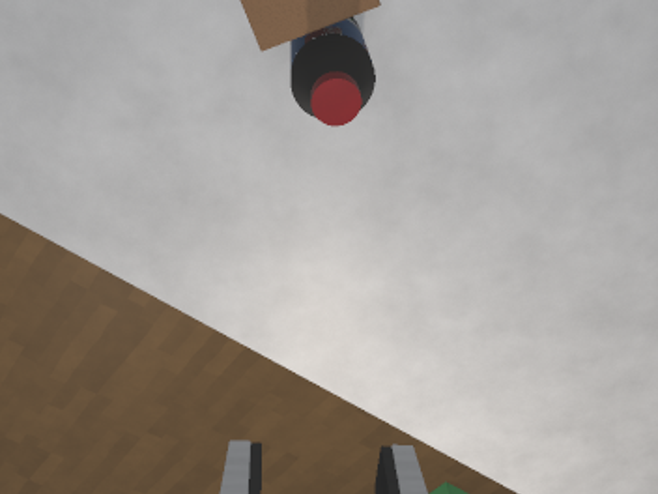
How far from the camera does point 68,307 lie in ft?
5.03

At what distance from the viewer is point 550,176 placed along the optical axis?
21.59 inches

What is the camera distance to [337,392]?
68.7 cm

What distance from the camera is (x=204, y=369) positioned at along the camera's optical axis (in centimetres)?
167.3

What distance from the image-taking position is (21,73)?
0.47 metres

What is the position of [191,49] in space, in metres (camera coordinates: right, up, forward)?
(-0.108, 0.155, 0.467)

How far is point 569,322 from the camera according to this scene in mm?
644

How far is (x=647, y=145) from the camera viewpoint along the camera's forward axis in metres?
0.54

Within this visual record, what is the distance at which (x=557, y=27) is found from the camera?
0.47 meters

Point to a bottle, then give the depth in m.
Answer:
[331,72], 0.368 m
